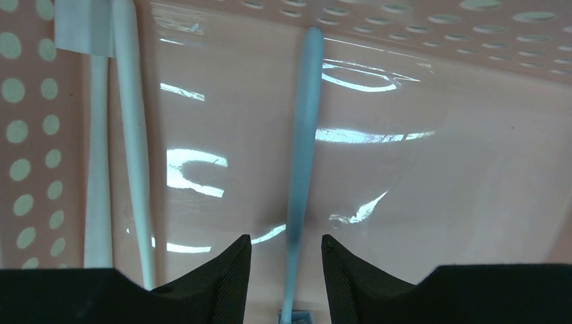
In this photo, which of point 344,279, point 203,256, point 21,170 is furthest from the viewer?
point 203,256

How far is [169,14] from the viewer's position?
0.13m

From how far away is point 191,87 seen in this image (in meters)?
0.14

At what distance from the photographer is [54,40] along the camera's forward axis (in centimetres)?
10.9

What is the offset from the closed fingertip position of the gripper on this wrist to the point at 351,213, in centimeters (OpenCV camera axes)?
(3.6, -0.9, 1.6)

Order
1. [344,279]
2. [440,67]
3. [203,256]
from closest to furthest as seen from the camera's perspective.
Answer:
[344,279]
[440,67]
[203,256]

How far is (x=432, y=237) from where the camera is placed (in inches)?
6.69

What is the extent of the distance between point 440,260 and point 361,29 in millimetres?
140

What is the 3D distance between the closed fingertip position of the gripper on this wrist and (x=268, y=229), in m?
0.02

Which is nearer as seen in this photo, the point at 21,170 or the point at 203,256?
the point at 21,170

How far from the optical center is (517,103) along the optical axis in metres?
0.15

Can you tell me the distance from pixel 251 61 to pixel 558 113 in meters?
0.16

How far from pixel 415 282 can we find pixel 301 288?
7.0cm

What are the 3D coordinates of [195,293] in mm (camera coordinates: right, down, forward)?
(-22, 29, 66)

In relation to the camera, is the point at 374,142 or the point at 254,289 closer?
the point at 374,142

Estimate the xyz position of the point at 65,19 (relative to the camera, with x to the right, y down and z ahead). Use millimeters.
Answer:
(-83, -54, 106)

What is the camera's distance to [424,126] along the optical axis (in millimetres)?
149

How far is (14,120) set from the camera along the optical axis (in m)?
0.10

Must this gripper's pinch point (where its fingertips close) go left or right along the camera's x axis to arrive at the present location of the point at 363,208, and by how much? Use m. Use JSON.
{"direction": "right", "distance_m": 0.042}

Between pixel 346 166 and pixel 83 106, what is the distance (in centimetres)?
12.8

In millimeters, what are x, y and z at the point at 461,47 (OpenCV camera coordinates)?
(67, -47, 115)

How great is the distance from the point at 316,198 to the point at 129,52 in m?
0.11

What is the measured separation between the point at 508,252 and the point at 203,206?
0.18m

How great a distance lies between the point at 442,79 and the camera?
0.468 ft

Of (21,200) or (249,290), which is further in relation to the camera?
(249,290)

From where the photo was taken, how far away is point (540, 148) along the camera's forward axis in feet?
0.52

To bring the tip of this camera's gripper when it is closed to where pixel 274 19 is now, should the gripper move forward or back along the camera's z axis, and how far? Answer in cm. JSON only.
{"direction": "back", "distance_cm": 2.1}
